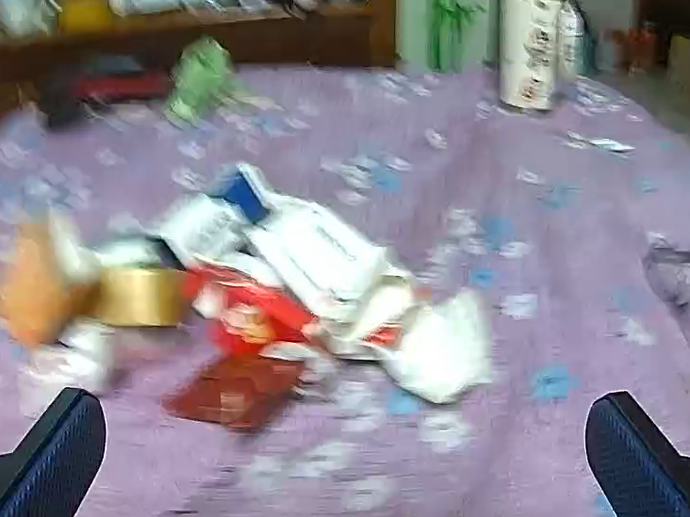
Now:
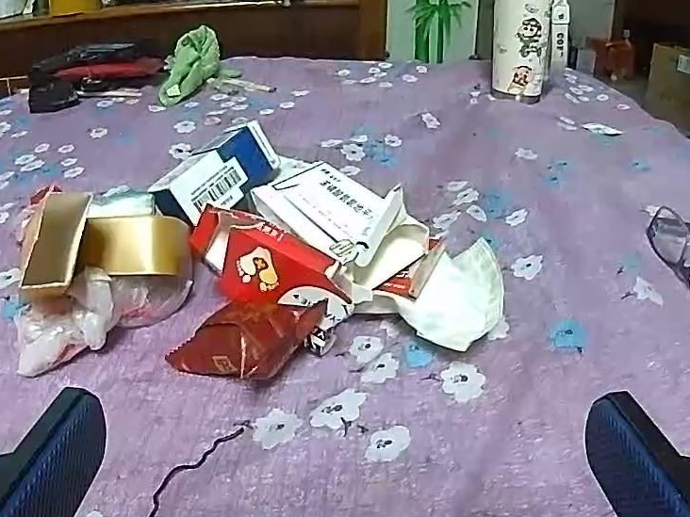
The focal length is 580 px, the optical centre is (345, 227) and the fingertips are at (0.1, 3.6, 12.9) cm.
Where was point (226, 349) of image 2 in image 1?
[213, 402]
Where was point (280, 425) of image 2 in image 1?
[265, 473]
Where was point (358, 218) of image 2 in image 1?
[346, 266]
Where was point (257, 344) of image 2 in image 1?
[242, 398]
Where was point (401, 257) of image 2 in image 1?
[385, 307]
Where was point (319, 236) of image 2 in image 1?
[306, 287]
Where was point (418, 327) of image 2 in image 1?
[398, 378]
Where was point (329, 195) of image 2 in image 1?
[319, 240]
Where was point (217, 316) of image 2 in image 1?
[206, 366]
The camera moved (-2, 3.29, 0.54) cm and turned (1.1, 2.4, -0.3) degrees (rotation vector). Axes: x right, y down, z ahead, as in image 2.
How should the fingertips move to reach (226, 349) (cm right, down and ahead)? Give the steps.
In image 1: (213, 402)
Lens distortion: too large to triangulate
Depth: about 25.2 cm
Right of the camera: about -5.4 cm
Down from the camera: about 5.5 cm
Offset = (right, down, depth) - fingertips = (-5.4, 5.5, 25.2) - (0.1, 3.6, 12.9) = (-5.5, 1.9, 12.3) cm
Between the fingers? no
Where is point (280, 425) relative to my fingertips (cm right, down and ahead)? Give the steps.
In image 1: (265, 473)
Lens distortion: too large to triangulate
Depth: about 24.7 cm
Right of the camera: about -2.9 cm
Down from the camera: about 8.8 cm
Offset = (right, down, depth) - fingertips = (-2.9, 8.8, 24.7) - (0.1, 3.6, 12.9) = (-3.0, 5.2, 11.8) cm
Between the fingers? no
